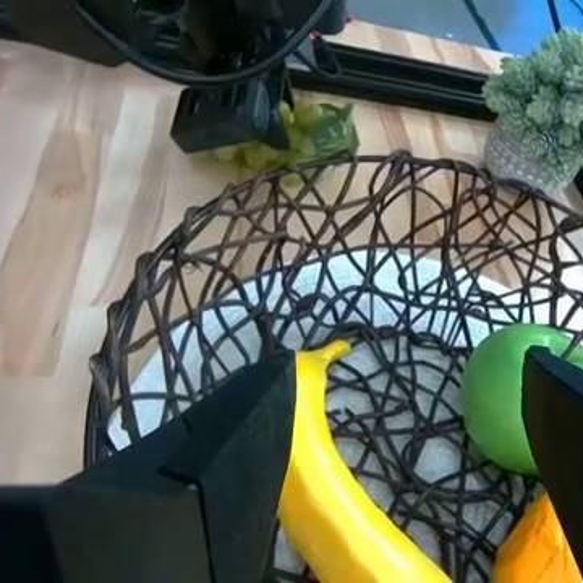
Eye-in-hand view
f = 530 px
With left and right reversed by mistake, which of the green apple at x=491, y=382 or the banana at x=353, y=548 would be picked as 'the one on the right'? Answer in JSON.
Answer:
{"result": "the banana"}
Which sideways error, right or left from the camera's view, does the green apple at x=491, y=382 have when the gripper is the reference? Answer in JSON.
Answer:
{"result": "right"}
